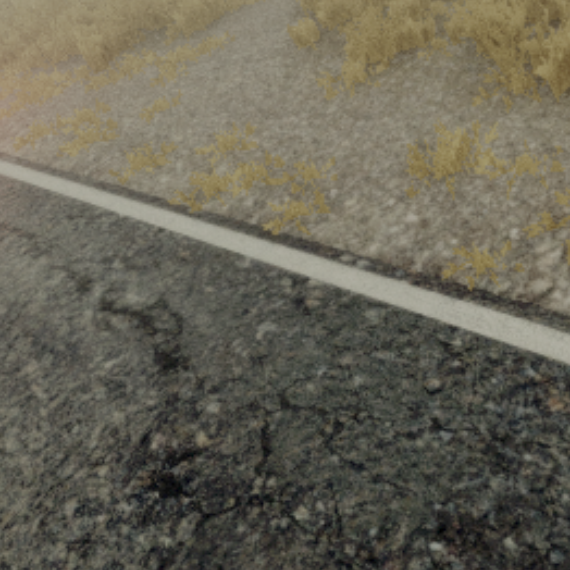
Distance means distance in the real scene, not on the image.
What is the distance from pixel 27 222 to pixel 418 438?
4.37 m

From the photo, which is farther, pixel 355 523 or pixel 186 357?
pixel 186 357

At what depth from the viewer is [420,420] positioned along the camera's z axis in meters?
3.32

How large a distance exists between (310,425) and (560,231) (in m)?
1.79

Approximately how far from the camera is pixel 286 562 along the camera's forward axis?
3.15m

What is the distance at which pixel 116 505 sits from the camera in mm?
3726

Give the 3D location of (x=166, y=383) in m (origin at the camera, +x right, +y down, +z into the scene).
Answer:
(-0.64, 0.50, 4.18)

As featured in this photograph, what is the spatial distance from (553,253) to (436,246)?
720 mm

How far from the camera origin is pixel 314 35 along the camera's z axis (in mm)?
7053

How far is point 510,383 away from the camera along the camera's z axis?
10.7ft

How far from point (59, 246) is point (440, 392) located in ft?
11.8

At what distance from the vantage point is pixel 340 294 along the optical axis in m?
4.13

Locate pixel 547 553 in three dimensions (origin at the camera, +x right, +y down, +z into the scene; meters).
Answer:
(0.97, 0.95, 2.71)

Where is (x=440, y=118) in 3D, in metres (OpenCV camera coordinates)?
(1.21, -1.30, 5.19)

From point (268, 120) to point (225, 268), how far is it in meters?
2.08

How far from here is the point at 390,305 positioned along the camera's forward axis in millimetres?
3910

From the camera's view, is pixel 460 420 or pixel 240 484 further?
pixel 240 484

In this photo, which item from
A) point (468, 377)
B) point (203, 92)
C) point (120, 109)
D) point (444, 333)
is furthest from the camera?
point (120, 109)

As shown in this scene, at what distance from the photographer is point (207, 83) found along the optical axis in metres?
7.42

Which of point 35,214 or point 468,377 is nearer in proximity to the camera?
point 468,377

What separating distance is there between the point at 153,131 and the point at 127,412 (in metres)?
3.74

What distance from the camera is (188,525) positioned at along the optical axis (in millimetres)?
3473

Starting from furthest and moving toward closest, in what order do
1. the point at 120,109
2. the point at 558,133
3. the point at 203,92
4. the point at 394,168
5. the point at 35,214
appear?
1. the point at 120,109
2. the point at 203,92
3. the point at 35,214
4. the point at 394,168
5. the point at 558,133
